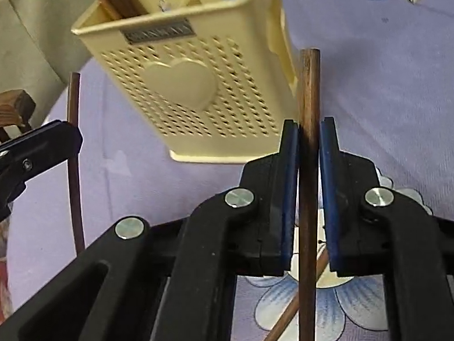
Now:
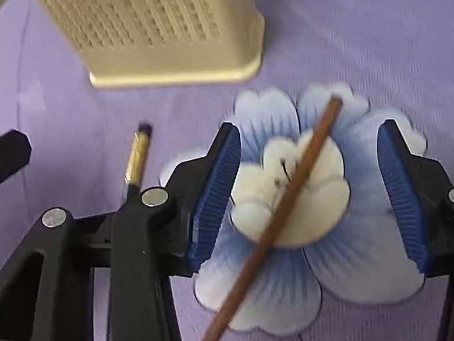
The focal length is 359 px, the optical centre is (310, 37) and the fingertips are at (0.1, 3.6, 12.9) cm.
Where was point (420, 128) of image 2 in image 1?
[428, 203]
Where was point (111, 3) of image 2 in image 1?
[192, 109]
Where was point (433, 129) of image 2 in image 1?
[439, 203]
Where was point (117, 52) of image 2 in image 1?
[195, 138]
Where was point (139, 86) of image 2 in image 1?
[213, 163]
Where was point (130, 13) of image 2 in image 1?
[208, 116]
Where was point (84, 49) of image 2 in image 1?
[167, 134]
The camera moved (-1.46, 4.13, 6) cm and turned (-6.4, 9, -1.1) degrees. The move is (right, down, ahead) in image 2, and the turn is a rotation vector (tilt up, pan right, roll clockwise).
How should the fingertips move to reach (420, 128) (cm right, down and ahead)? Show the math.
In image 1: (428, 203)
Lens distortion: too large to triangulate
Depth by eye ≈ 18.0 cm
Right of the camera ≈ 5.9 cm
Down from the camera ≈ 4.8 cm
From the fingertips = (right, down, depth) - fingertips = (5.9, 4.8, 18.0) - (0.1, 3.6, 12.9) = (5.8, 1.2, 5.1) cm
Between the fingers? no
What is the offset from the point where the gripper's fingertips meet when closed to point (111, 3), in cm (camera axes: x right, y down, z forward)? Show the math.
In image 1: (192, 109)
Lens distortion: too large to triangulate
Depth by eye ≈ 17.4 cm
Right of the camera ≈ -10.9 cm
Down from the camera ≈ -1.9 cm
From the fingertips = (right, down, depth) - fingertips = (-10.9, -1.9, 17.4) - (0.1, 3.6, 12.9) = (-11.0, -5.5, 4.5) cm
Between the fingers? no
